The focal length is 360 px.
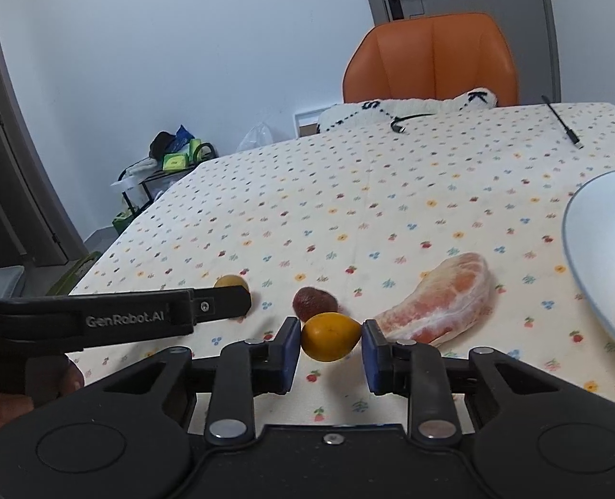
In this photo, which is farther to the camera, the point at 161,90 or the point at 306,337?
the point at 161,90

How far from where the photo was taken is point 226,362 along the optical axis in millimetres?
85

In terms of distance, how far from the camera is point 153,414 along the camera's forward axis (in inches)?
2.33

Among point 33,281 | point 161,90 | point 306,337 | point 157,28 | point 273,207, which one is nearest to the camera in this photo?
point 306,337

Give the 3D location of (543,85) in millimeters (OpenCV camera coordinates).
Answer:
(1153, -814, 1348)

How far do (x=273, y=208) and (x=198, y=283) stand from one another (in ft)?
0.39

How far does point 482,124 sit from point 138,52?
1.99 meters

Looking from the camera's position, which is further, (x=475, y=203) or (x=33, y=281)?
(x=33, y=281)

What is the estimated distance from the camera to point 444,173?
0.33 metres

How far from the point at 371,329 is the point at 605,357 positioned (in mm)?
128

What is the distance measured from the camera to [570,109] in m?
0.39

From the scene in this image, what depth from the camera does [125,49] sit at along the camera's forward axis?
1.66 metres

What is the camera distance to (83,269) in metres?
2.30

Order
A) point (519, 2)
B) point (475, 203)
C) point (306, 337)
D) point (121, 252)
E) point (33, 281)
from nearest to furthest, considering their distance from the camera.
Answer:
point (306, 337) → point (475, 203) → point (121, 252) → point (519, 2) → point (33, 281)

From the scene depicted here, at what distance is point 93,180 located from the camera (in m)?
2.26

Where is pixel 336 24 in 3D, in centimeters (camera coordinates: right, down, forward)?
(12.1, -105.7, 143.8)

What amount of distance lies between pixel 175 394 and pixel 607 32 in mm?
1514

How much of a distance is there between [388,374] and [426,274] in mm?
139

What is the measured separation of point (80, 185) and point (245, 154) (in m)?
2.42

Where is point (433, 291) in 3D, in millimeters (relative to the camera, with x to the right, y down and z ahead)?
(67, 23, 182)

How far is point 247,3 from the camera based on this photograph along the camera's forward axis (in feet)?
4.72

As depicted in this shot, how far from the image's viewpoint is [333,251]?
27.2 cm

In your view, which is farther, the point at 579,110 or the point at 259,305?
the point at 579,110
